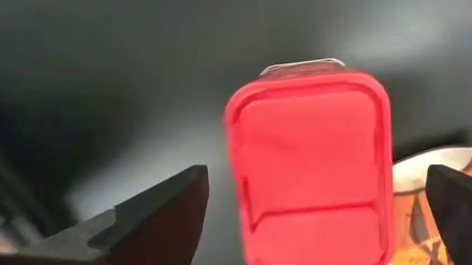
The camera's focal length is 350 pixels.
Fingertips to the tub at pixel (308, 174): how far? about 0.3 in
